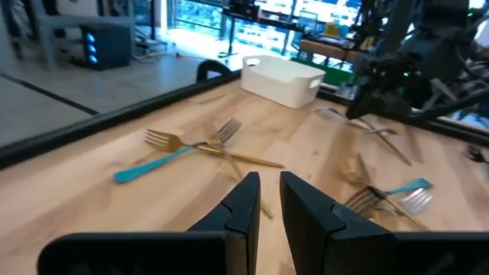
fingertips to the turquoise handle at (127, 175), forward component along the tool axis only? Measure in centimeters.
17.9
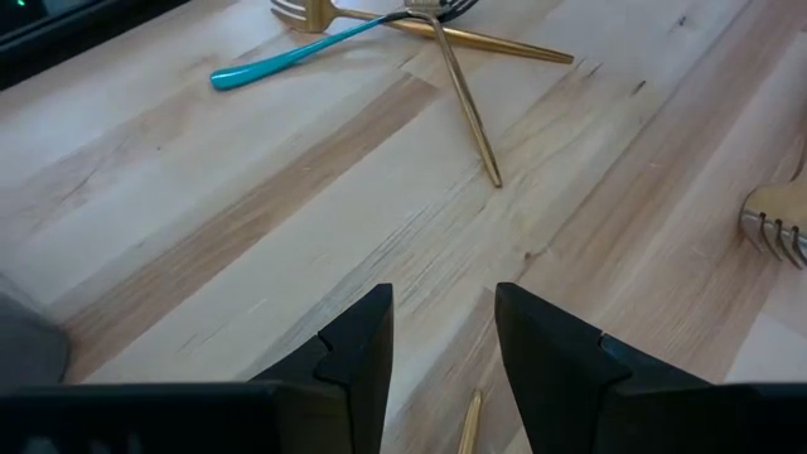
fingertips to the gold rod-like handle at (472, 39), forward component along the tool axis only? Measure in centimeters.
18.8
